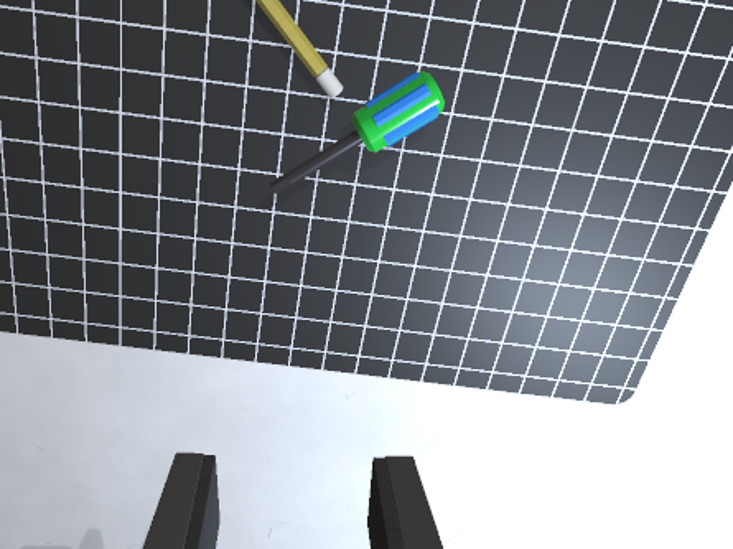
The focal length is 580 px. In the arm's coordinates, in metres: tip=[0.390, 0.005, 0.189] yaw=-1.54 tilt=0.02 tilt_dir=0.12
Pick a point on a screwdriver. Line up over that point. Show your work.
Screwdriver: pixel (378, 124)
Going straight down, the gripper lands at: (297, 185)
Gap right in the image ~ 0.040 m
Gap up in the image ~ 0.038 m
Image right, in the arm's axes = (cos(yaw), sin(yaw)) = (cos(-1.54), sin(-1.54)) = (0.031, -1.000)
Image up, in the arm's axes = (-sin(yaw), cos(yaw)) = (1.000, 0.031)
Move = gap right * image right + gap up * image up = 0.040 * (0.031, -1.000) + 0.038 * (1.000, 0.031) = (0.039, -0.039) m
Target = tip + move = (0.390, 0.005) + (0.039, -0.039) = (0.429, -0.034) m
Length of the move = sqrt(0.039**2 + (-0.039)**2) = 0.055 m
Lined up to begin with (within 0.02 m)? 0.055 >= 0.02, so no
